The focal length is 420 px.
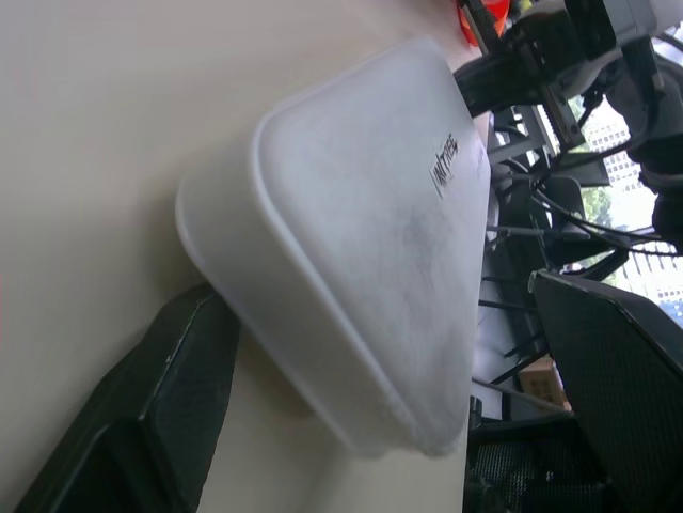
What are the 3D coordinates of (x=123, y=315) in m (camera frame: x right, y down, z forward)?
(-0.044, 0.012, 0.085)

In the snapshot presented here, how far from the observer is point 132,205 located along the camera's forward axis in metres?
0.091

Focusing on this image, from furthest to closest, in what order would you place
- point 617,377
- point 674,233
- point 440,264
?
point 674,233 > point 440,264 > point 617,377

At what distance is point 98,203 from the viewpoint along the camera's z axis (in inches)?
3.38

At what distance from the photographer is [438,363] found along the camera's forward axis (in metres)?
0.095

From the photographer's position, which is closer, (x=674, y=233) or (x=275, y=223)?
(x=275, y=223)

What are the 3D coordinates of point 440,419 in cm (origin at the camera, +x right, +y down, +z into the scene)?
(2.1, 3.4, 8.8)

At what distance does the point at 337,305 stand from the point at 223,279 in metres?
0.022

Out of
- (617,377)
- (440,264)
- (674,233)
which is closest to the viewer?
(617,377)

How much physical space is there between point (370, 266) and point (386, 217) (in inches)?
0.73

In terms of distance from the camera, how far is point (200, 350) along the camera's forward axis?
7.0cm

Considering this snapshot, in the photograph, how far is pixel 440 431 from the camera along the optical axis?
8.7 centimetres

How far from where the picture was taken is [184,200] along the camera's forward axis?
77 millimetres

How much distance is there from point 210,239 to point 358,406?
0.044m

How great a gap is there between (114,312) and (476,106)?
233 mm

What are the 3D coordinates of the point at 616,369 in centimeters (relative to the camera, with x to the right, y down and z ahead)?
(4.5, 1.8, 6.9)

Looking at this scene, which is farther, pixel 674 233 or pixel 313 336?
pixel 674 233

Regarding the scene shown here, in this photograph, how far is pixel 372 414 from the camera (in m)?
0.084

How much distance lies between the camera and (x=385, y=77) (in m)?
0.129

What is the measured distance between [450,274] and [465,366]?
2.8 cm

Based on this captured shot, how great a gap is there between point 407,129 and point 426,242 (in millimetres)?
37

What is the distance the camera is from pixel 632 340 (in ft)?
0.217
